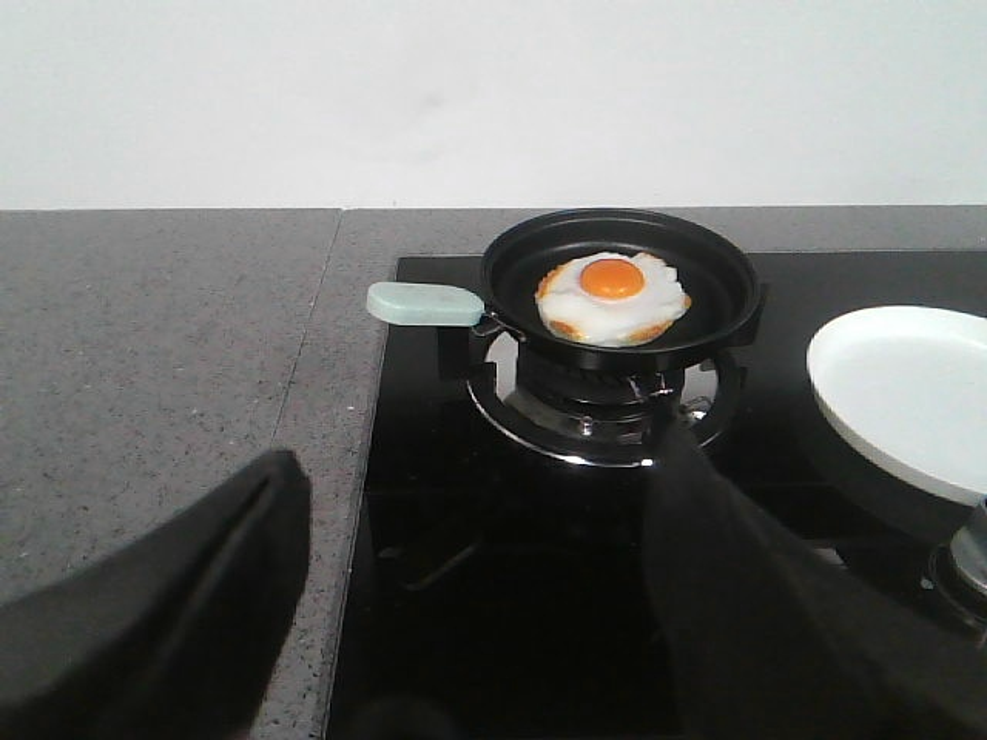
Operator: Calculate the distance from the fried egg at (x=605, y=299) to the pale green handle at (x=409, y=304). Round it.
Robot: About 0.13 m apart.
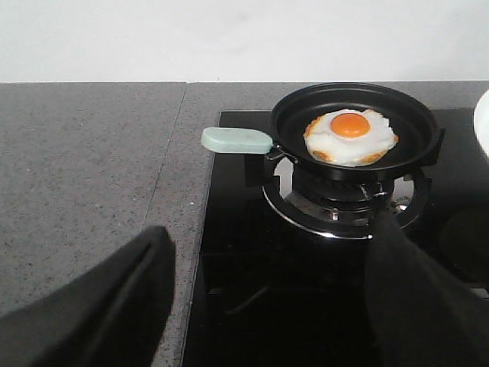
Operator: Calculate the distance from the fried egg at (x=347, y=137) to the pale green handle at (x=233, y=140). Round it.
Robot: About 0.13 m apart.
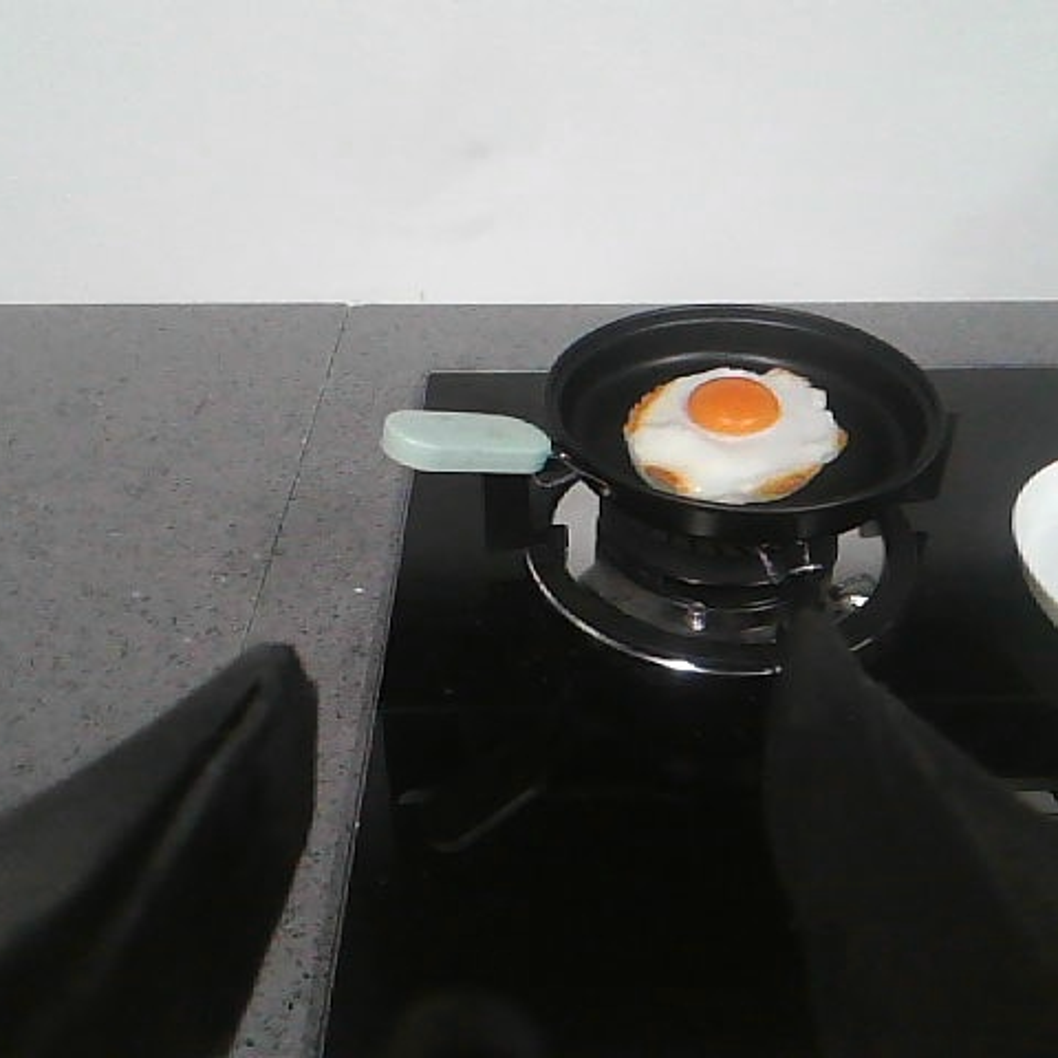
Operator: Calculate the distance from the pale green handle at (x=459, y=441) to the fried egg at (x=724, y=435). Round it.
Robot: About 0.13 m apart.
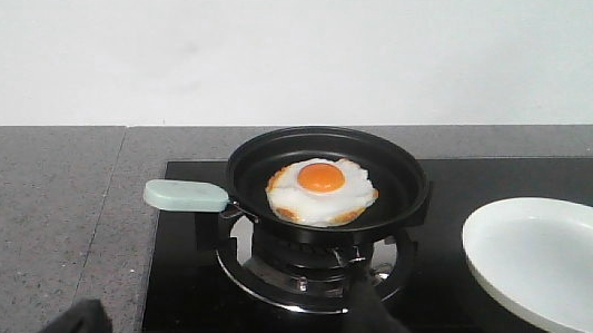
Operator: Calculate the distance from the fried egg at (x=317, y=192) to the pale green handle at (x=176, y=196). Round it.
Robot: About 0.13 m apart.
